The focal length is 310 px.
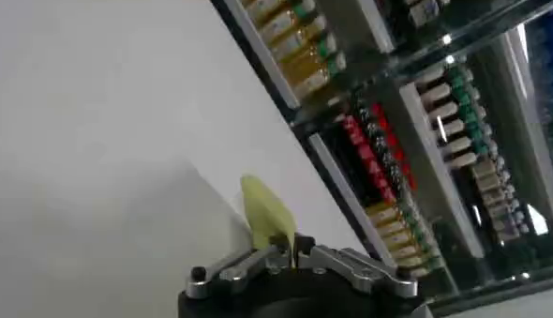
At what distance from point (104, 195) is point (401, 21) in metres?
1.102

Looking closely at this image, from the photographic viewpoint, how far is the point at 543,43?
1069mm

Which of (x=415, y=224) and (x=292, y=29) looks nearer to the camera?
(x=292, y=29)

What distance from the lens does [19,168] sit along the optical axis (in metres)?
0.149

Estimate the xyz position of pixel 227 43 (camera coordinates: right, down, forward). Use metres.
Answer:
(-0.079, -0.186, 0.501)

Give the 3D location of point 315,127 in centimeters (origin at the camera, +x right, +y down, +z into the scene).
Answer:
(13.0, -10.6, 103.9)

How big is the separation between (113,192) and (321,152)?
1.018m

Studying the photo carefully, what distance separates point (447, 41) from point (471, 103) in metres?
0.334

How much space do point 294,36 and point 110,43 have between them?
0.861 metres

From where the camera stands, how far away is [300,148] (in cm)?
61.6

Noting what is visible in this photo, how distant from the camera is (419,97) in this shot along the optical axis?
3.603ft

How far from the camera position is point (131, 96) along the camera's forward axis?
0.244 meters

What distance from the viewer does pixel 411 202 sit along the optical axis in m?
1.275

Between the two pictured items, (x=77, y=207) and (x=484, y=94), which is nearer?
(x=77, y=207)

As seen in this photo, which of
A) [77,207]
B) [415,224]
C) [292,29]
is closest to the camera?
[77,207]

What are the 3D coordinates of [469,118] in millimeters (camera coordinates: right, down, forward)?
(704, -147, 1134)

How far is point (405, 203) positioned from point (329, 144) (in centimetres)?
40.8

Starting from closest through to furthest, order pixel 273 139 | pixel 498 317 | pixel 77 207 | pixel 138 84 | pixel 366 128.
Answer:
pixel 77 207
pixel 138 84
pixel 273 139
pixel 366 128
pixel 498 317

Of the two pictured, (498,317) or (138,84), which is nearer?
(138,84)

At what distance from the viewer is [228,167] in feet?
1.090

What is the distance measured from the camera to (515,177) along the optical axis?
147.7 cm

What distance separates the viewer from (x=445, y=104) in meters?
1.111

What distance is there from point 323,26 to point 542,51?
2.510 ft
